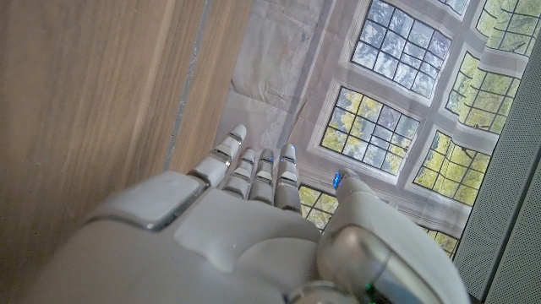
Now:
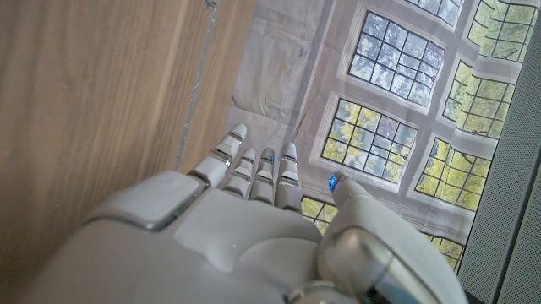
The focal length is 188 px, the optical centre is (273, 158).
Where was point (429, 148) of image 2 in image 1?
[430, 140]
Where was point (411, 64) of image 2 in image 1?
[416, 53]
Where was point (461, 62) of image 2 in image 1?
[467, 53]
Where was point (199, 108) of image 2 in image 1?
[196, 86]
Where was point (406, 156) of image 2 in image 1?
[406, 148]
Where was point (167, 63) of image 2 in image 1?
[161, 30]
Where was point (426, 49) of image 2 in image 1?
[432, 38]
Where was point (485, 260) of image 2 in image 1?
[478, 256]
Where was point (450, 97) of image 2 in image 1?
[453, 89]
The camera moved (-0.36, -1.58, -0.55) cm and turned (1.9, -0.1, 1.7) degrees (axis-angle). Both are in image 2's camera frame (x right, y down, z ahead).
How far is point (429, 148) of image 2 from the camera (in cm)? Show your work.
Match in image 1: (430, 140)
Lens distortion: small
Without the rotation = (430, 140) rotated by (-1.9, 0.1, -1.7) degrees = (430, 142)
Disparity in y = 142 - 148 = -6 px, too small to triangulate
Depth by eye ≈ 58.5 cm
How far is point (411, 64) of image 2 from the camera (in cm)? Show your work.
Match in image 1: (416, 53)
Lens distortion: small, but non-square pixels can throw off triangulation
Depth by eye ≈ 54.7 cm
